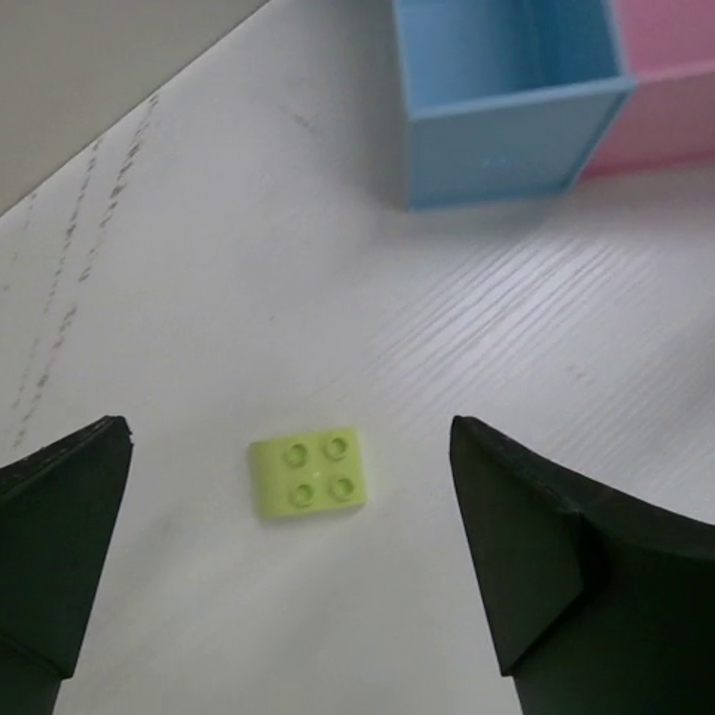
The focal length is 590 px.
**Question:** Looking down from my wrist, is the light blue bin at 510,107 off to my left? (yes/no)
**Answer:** No

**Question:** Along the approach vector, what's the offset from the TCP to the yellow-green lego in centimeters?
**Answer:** 3.8 centimeters

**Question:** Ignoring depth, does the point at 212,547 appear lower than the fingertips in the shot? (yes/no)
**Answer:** Yes

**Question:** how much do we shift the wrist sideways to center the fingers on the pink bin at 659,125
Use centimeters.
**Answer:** 14.3 centimeters right

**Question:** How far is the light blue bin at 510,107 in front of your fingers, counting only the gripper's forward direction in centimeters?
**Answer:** 11.0 centimeters

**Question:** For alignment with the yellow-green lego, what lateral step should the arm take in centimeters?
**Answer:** 0.6 centimeters right

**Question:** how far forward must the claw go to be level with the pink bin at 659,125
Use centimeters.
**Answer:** 13.2 centimeters

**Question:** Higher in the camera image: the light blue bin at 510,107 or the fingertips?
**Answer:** The light blue bin at 510,107

